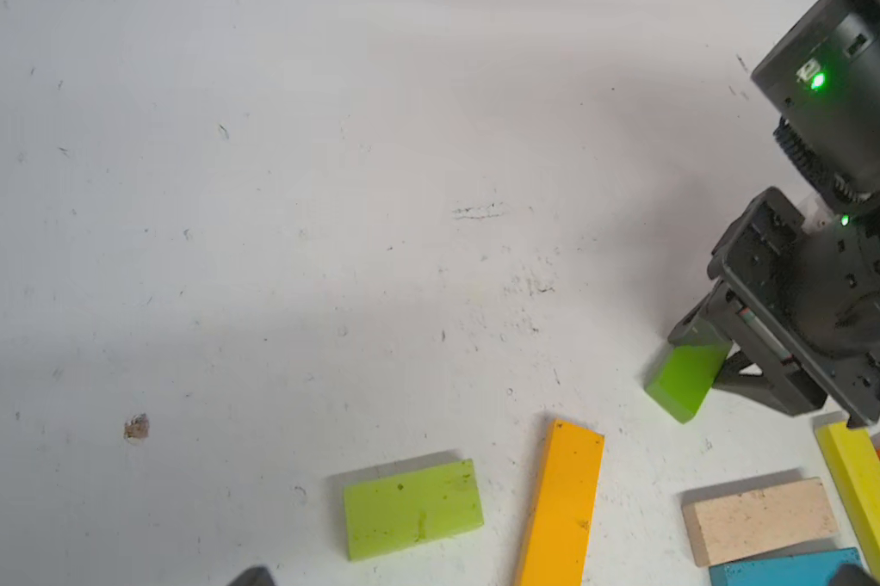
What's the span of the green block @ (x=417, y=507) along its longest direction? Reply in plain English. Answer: It comes to about 5.9 centimetres.
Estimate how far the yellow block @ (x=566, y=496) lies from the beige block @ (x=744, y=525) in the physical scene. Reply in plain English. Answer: About 10.1 centimetres apart.
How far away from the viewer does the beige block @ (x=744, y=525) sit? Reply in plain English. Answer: It's roughly 30.7 centimetres from the lens.
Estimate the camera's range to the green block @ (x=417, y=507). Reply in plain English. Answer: I'd estimate 26.0 centimetres.
